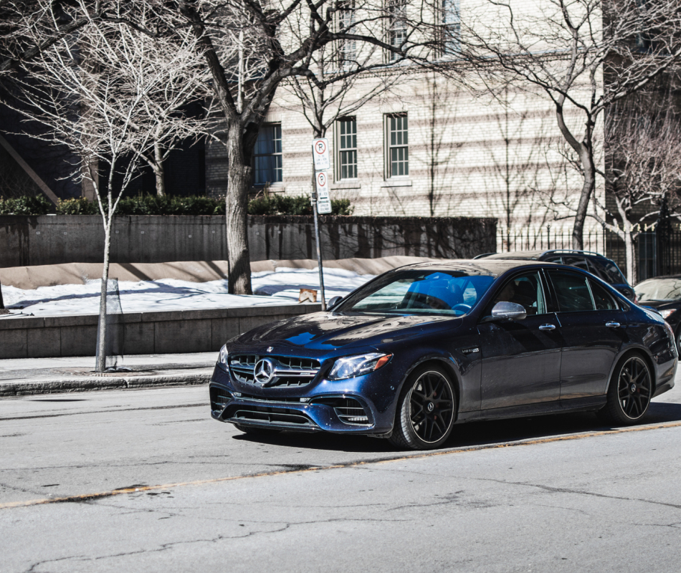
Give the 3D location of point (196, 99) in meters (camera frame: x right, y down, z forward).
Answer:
(-4.20, -5.44, 33.01)

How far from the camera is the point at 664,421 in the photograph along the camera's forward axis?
36.6 ft

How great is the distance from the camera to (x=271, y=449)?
29.7ft

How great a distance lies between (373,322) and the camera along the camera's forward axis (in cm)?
930

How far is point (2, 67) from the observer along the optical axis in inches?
740

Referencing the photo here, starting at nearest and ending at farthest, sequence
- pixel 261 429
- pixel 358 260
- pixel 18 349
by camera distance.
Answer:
pixel 261 429 < pixel 18 349 < pixel 358 260

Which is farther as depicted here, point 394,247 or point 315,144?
point 394,247

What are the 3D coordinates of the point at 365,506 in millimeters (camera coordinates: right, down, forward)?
(157, 1358, 6917)

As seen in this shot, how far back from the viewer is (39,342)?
684 inches

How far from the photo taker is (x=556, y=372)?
10.0 meters

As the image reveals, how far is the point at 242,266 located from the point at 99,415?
34.4 feet

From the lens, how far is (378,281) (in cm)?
1045

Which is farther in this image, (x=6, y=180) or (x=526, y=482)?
(x=6, y=180)

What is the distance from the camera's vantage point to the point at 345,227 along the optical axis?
2839cm

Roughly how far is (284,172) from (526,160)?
9.04 m

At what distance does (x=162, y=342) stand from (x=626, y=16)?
12838mm

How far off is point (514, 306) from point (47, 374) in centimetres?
772

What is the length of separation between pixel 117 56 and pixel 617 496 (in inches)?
714

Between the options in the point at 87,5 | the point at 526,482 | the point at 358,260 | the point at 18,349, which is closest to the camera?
the point at 526,482

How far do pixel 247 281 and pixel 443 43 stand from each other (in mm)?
5937

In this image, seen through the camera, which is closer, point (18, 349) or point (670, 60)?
point (18, 349)

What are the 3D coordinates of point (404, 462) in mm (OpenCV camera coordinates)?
(487, 1336, 8492)

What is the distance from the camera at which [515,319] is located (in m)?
9.61
